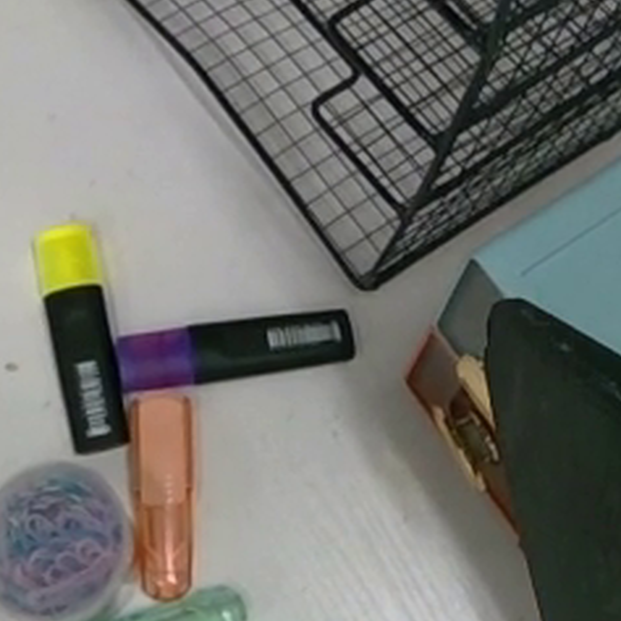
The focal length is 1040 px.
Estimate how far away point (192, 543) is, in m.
0.42
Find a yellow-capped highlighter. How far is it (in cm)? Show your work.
Position in the image: (69, 260)
Endpoints: (61, 225), (99, 450)
Apparent size = √((99 − 61)² + (450 − 225)²) = 228 px
Physical size ≈ 10.4 cm
Distance from the camera = focal length × physical size / apparent size = 1040 × 10.4 / 228 = 47.4 cm
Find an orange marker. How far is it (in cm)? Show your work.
Position in the image: (161, 417)
Endpoints: (161, 391), (161, 598)
Apparent size = 598 − 391 = 207 px
Physical size ≈ 8.3 cm
Distance from the camera = focal length × physical size / apparent size = 1040 × 8.3 / 207 = 41.7 cm
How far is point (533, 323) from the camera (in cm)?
13.2
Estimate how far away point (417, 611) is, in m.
0.42
